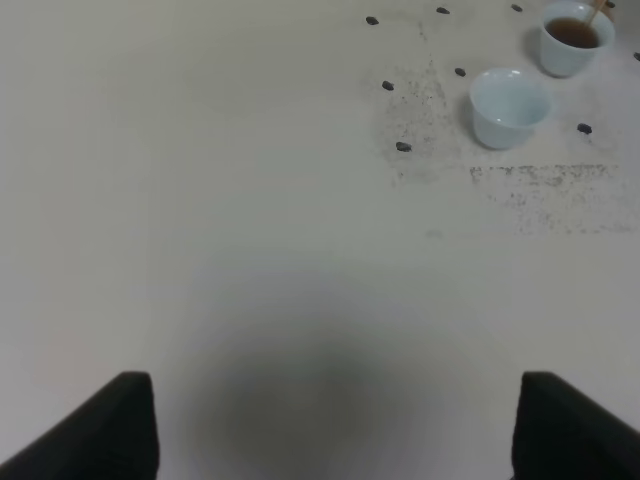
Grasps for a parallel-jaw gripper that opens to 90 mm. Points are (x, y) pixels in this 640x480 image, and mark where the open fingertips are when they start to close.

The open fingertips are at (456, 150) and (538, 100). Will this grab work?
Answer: Yes

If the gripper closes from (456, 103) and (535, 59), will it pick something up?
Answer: No

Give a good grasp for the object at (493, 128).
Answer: [[447, 107], [554, 145]]

